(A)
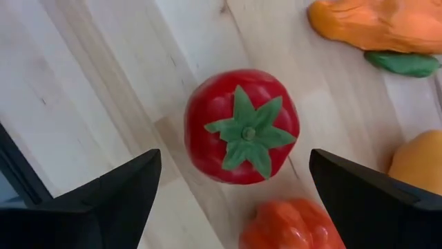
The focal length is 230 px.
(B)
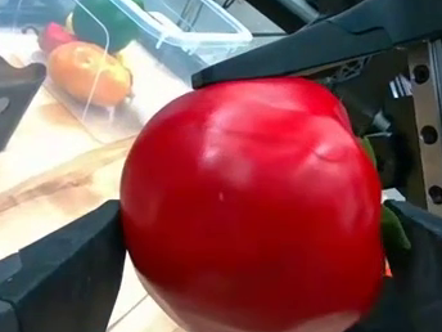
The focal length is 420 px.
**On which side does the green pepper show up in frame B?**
Left

